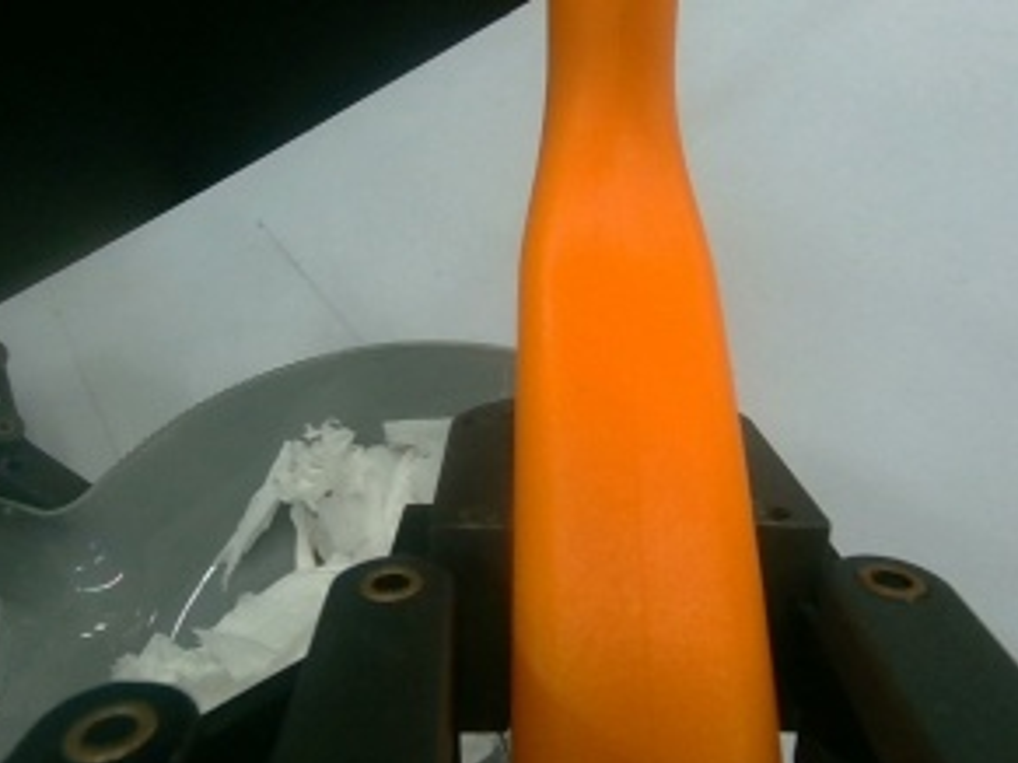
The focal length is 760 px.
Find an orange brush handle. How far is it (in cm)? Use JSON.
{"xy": [645, 691], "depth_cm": 6.7}
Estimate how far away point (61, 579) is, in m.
0.203
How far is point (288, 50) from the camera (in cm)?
37.2
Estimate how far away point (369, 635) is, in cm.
6.5
